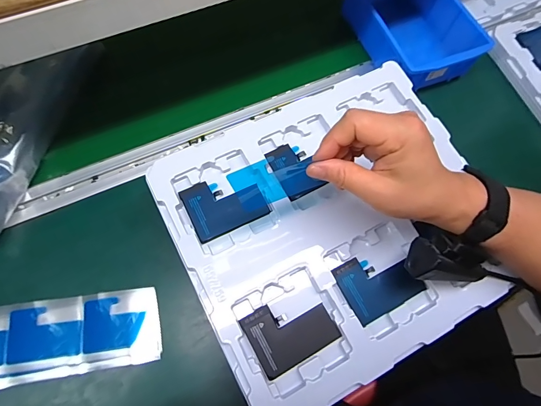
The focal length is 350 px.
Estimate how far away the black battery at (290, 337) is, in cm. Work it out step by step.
Opposite edges: (254, 351), (324, 307)
Real size ≈ 7.7 cm
Size in the image = √((324 − 254)² + (351 − 307)²) = 83 px
Distance from the camera = focal length × real size ÷ size in the image = 350 × 7.7 ÷ 83 = 32.5 cm
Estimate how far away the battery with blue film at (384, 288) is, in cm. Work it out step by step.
Opposite edges: (343, 297), (404, 260)
Real size ≈ 6.9 cm
Size in the image = √((404 − 343)² + (297 − 260)²) = 71 px
Distance from the camera = focal length × real size ÷ size in the image = 350 × 6.9 ÷ 71 = 34.0 cm
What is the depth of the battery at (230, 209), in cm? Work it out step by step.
Opposite edges: (189, 217), (257, 186)
Real size ≈ 7.7 cm
Size in the image = √((257 − 189)² + (217 − 186)²) = 75 px
Distance from the camera = focal length × real size ÷ size in the image = 350 × 7.7 ÷ 75 = 35.9 cm
